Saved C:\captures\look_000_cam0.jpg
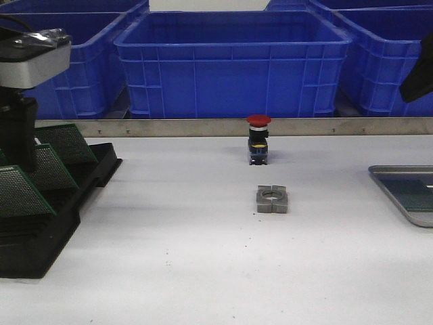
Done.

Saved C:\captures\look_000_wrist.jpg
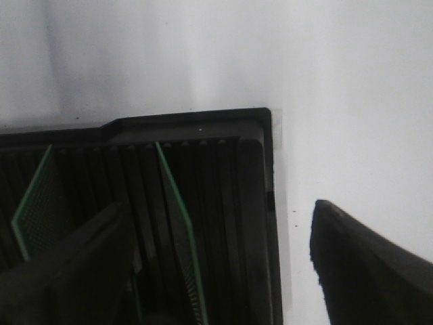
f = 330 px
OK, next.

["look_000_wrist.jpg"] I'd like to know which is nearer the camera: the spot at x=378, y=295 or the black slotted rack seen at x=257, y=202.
the spot at x=378, y=295

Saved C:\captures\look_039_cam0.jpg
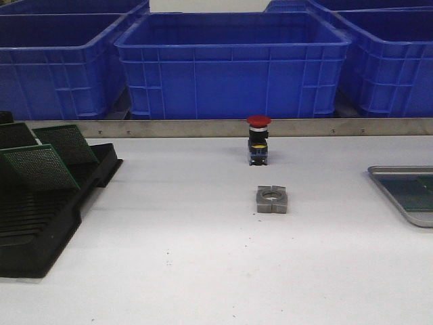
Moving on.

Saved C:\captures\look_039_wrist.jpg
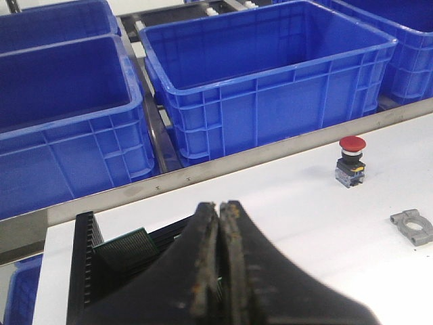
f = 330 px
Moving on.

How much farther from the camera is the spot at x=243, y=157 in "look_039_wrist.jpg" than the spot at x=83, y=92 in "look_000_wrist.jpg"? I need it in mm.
413 millimetres

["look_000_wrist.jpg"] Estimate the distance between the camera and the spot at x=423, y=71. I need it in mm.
176 millimetres

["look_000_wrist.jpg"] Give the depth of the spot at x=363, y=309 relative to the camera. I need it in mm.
73 millimetres

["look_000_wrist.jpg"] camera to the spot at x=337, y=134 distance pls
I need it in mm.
189 millimetres

